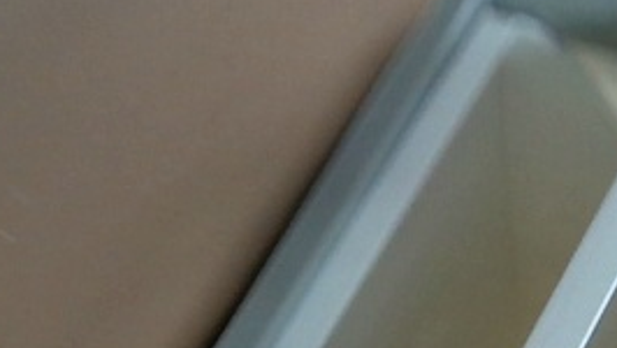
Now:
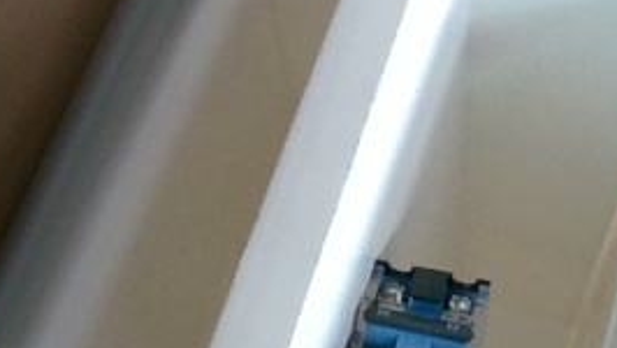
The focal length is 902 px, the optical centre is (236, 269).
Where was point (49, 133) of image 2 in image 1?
[296, 197]
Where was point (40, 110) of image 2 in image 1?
[292, 179]
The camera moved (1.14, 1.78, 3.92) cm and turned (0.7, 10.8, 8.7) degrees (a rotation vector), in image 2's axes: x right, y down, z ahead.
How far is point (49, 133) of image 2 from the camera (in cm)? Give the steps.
Same point in image 1: (296, 197)
Lens distortion: small
Without the rotation = (296, 197) rotated by (-0.7, -10.8, -8.7) degrees = (115, 212)
Disparity in y = 212 - 133 = 79 px
Pixels from centre = 212 - 269 = -57 px
Depth = (focal length * move down - pixels from centre * move ahead) / disparity = (902 * 1.78 - (-57) * 3.92) / 79 = (1605.56 - (-223.44)) / 79 = 1829 / 79 = 23.2 cm
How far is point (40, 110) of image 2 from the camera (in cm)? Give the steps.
Same point in image 1: (292, 179)
Lens distortion: small
Without the rotation = (292, 179) rotated by (-0.7, -10.8, -8.7) degrees = (108, 195)
Disparity in y = 195 - 110 = 85 px
Pixels from centre = 195 - 269 = -74 px
Depth = (focal length * move down - pixels from centre * move ahead) / disparity = (902 * 1.78 - (-74) * 3.92) / 85 = (1605.56 - (-290.08)) / 85 = 1895.64 / 85 = 22.3 cm
